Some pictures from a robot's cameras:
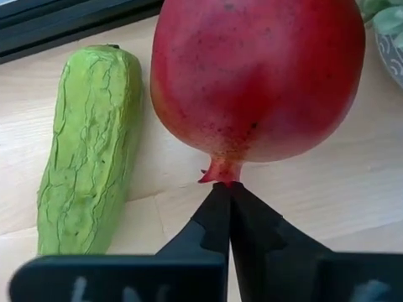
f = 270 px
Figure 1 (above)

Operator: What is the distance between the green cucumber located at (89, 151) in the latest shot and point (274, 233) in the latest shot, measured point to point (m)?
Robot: 0.094
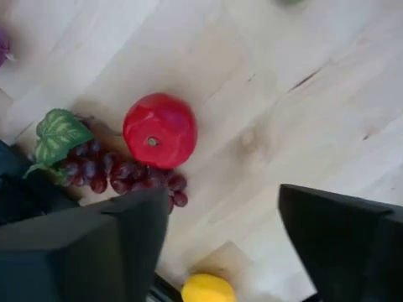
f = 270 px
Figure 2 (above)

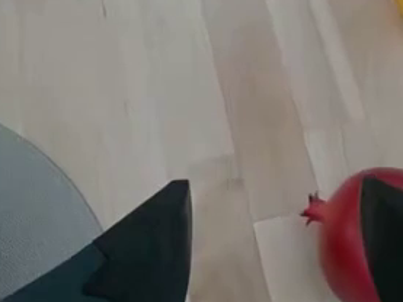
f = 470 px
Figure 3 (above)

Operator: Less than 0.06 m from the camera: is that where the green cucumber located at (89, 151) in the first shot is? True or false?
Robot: false
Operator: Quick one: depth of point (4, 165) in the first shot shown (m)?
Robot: 0.160
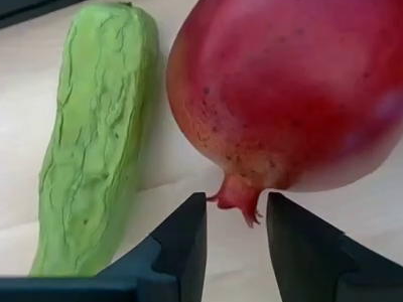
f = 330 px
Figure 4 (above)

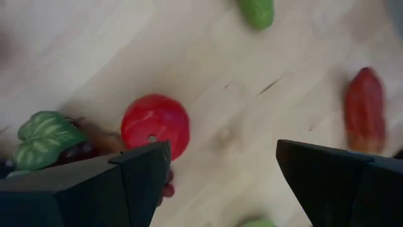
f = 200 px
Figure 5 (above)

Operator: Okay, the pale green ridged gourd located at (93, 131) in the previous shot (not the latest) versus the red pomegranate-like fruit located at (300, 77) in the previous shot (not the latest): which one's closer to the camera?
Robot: red pomegranate-like fruit
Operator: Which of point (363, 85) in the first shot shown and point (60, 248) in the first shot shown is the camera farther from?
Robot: point (363, 85) in the first shot shown
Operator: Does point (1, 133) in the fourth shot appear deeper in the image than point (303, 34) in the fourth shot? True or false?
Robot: true
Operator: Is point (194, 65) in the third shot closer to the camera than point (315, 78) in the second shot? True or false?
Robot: false
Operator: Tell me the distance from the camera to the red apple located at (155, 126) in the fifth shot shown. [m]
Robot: 0.182
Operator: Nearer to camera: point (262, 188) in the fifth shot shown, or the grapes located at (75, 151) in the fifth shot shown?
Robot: grapes located at (75, 151) in the fifth shot shown
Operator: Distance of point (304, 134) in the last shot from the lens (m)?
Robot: 0.281
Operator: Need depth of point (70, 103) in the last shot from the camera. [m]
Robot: 0.214
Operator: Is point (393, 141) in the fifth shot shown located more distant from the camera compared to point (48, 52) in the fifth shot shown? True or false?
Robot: true
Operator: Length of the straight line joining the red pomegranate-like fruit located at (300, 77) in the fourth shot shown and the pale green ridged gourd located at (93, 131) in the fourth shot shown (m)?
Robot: 0.085
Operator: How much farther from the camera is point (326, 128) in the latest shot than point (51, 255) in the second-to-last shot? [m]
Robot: 0.158
